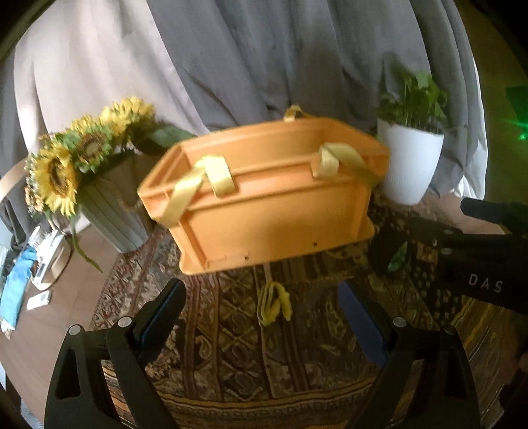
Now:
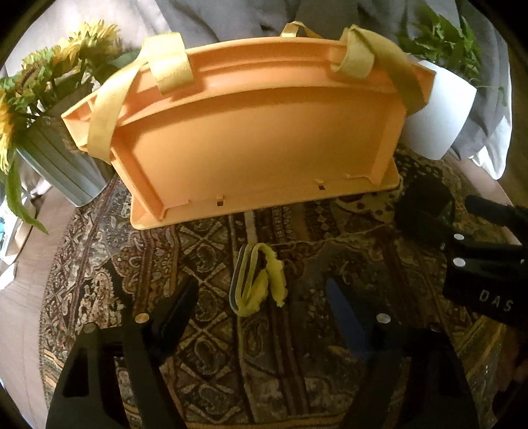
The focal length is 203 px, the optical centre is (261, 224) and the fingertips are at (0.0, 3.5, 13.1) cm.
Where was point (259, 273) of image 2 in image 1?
[274, 301]
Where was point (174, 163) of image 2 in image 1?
[217, 232]
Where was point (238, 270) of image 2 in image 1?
[261, 299]
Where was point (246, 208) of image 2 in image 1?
[264, 260]
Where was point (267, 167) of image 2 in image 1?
[277, 234]
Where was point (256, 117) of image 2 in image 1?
[269, 205]
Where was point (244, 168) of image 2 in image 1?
[263, 235]
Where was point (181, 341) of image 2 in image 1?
[222, 346]
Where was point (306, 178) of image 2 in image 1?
[304, 239]
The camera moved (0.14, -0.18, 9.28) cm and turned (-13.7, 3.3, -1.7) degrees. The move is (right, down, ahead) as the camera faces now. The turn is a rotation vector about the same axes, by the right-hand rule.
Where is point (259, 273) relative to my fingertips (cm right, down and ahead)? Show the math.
Same point in image 1: (274, 301)
Lens distortion: too large to triangulate
Estimated depth ≈ 14.4 cm
Right of the camera = (x − centre x) × depth ÷ focal length = (259 − 261) × 14.4 ÷ 203 = -0.1 cm
Down from the camera = (y − centre y) × depth ÷ focal length = (273 − 224) × 14.4 ÷ 203 = 3.5 cm
From the fingertips = (right, down, depth) − fingertips = (-0.1, 3.5, 14.4) − (0.0, 3.5, 13.1) = (-0.1, 0.0, 1.3) cm
Is that point where the fingertips would close? maybe
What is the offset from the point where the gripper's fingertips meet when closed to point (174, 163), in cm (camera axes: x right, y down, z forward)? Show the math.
Same point in image 1: (217, 232)
Lens distortion: too large to triangulate
Estimated depth ≈ 14.5 cm
Right of the camera ≈ -6.9 cm
Down from the camera ≈ -4.8 cm
From the fingertips = (right, down, depth) − fingertips = (-6.9, -4.8, 14.5) − (0.0, 3.5, 13.1) = (-6.9, -8.3, 1.4) cm
Is that point where the fingertips would close? no
